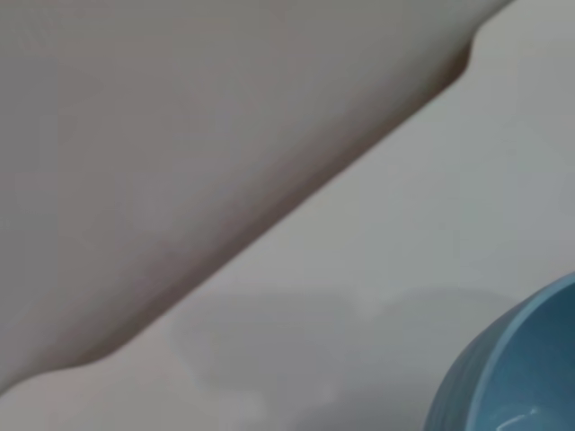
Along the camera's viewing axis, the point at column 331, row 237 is 351 millimeters out.
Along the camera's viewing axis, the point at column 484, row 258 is 332 millimeters out.
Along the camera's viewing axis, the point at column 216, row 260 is 381 millimeters out.
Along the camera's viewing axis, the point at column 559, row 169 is 359 millimeters out.
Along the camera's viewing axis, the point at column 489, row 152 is 373 millimeters out.
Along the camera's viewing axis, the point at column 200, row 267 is 374 millimeters out.
